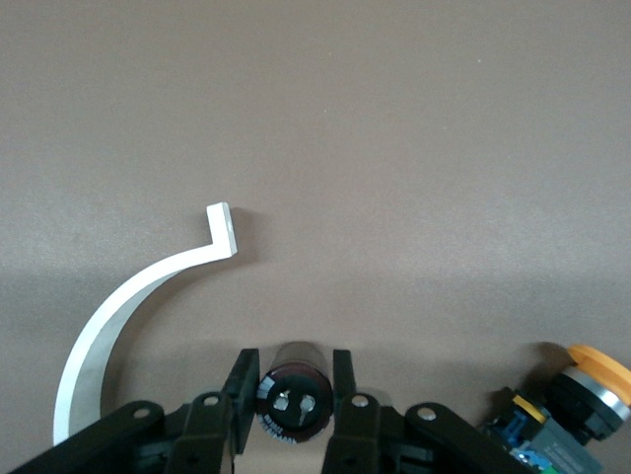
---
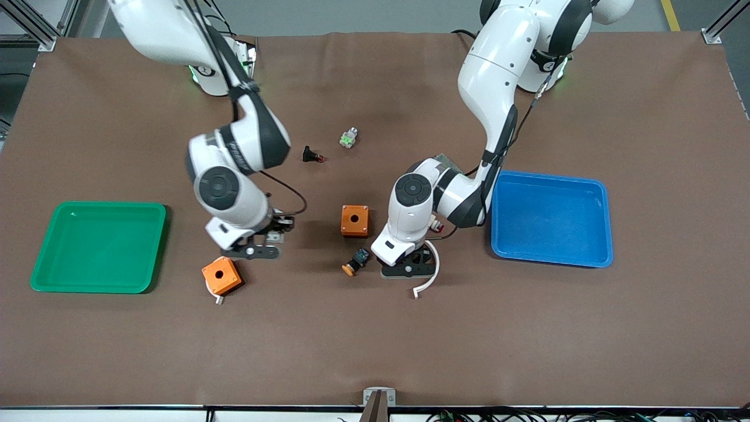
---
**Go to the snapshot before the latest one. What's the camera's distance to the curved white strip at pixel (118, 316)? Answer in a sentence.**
It's about 6.8 inches away.

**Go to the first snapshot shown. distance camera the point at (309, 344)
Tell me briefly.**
Depth: 7.5 inches.

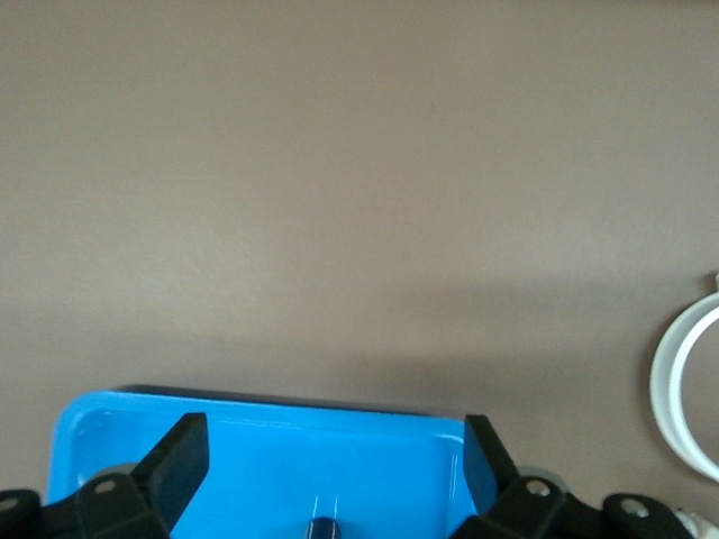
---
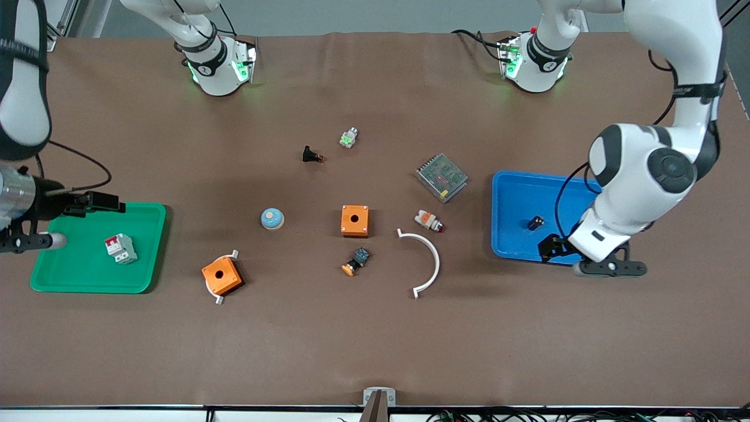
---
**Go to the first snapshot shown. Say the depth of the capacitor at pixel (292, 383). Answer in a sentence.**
The depth is 5.4 inches.

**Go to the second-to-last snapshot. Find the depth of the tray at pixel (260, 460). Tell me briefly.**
Estimated at 14.0 inches.

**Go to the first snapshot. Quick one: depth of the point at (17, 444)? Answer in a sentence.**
I'd say 7.2 inches.

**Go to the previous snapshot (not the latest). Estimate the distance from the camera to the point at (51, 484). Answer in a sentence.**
It's roughly 12.8 inches from the lens.

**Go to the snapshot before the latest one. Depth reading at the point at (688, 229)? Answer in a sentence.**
I'd estimate 14.6 inches.

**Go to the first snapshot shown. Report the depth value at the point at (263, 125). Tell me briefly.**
7.9 inches from the camera.

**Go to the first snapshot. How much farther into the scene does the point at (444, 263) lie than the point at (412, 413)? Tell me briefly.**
Looks like 3.3 inches.

